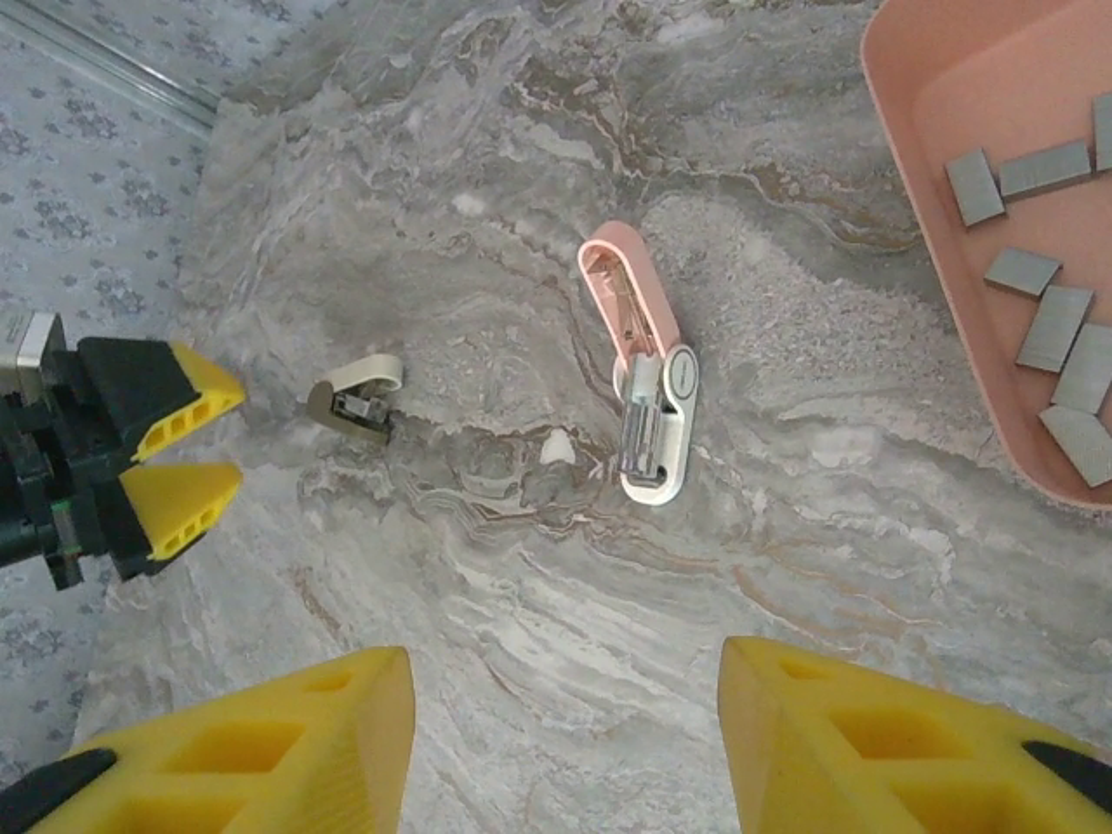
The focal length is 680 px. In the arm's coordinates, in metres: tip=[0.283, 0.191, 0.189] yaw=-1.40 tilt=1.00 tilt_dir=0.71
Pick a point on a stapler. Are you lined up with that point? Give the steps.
Stapler: at (654, 364)
Going straight down, the gripper lands at: (899, 667)
Offset right in the image ~ -0.066 m
Offset up in the image ~ 0.119 m
Image right, in the arm's axes = (cos(yaw), sin(yaw)) = (cos(-1.40), sin(-1.40)) = (0.170, -0.985)
Image up, in the arm's axes = (-sin(yaw), cos(yaw)) = (0.985, 0.170)
Move = offset right * image right + offset up * image up = -0.066 * (0.170, -0.985) + 0.119 * (0.985, 0.170) = (0.106, 0.085) m
New position = tip + move = (0.283, 0.191) + (0.106, 0.085) = (0.389, 0.276) m
Distance to move = sqrt(0.106**2 + 0.085**2) = 0.136 m
Lined up (within 0.02 m)? 0.136 >= 0.02, so no
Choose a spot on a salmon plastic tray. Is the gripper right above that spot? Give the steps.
Salmon plastic tray: at (1001, 77)
Going straight down, the gripper lands at: (899, 667)
Offset right in the image ~ 0.072 m
Offset up in the image ~ 0.195 m
Image right, in the arm's axes = (cos(yaw), sin(yaw)) = (cos(-1.40), sin(-1.40)) = (0.170, -0.985)
Image up, in the arm's axes = (-sin(yaw), cos(yaw)) = (0.985, 0.170)
Move = offset right * image right + offset up * image up = 0.072 * (0.170, -0.985) + 0.195 * (0.985, 0.170) = (0.204, -0.038) m
New position = tip + move = (0.283, 0.191) + (0.204, -0.038) = (0.487, 0.153) m
Distance to move = sqrt(0.204**2 + (-0.038)**2) = 0.208 m
Lined up (within 0.02 m)? 0.208 >= 0.02, so no
